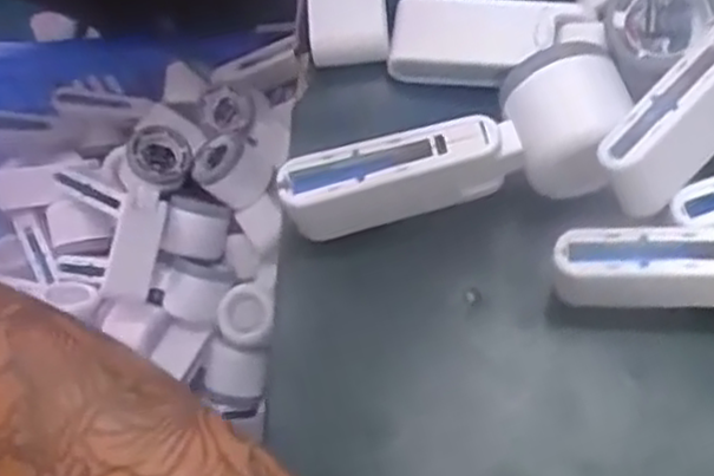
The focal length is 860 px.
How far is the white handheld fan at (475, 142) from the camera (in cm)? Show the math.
Endpoints: (302, 235), (627, 98)
True size ≈ 16.2 cm
Size in pixels = sqrt((627 - 302)^2 + (235 - 98)^2) = 353 px
Depth = focal length * true size / size in pixels = 860 * 16.2 / 353 = 39.5 cm
